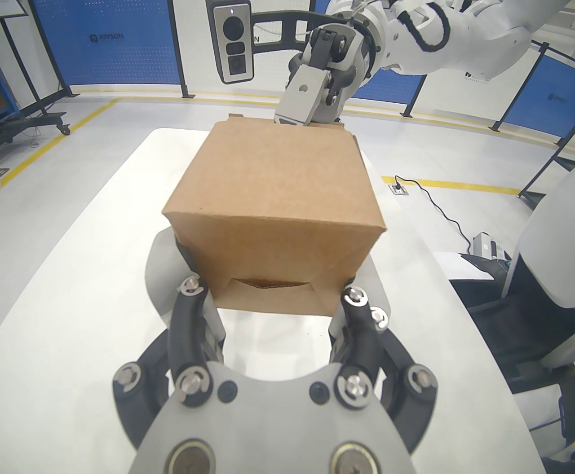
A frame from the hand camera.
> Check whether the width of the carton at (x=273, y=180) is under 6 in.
Yes.
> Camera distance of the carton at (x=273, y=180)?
Approximately 4 in.
